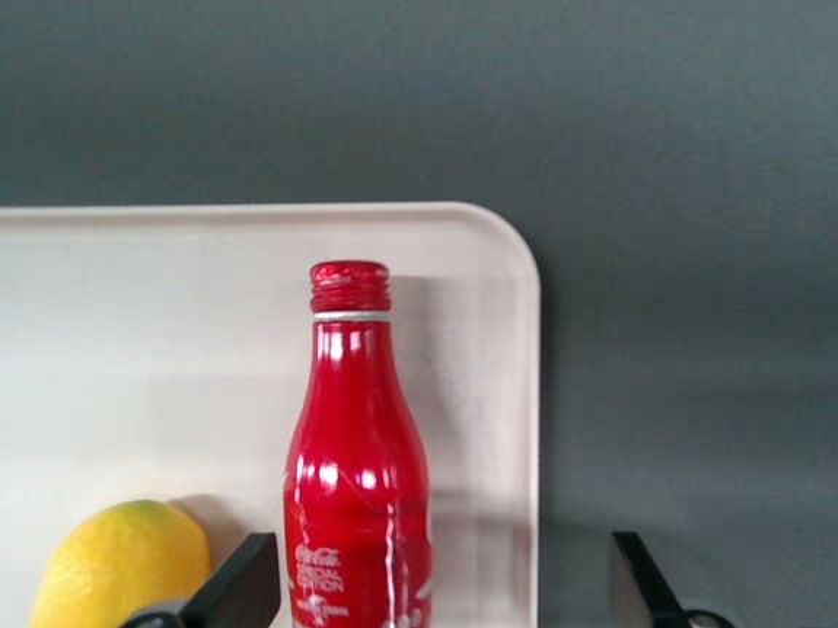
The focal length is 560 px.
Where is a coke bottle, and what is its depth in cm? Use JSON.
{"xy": [357, 496], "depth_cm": 17.0}
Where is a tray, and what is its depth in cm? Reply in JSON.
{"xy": [147, 364], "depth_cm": 23.7}
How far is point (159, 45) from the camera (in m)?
0.23
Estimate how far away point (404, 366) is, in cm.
23.2
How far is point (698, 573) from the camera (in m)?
0.23
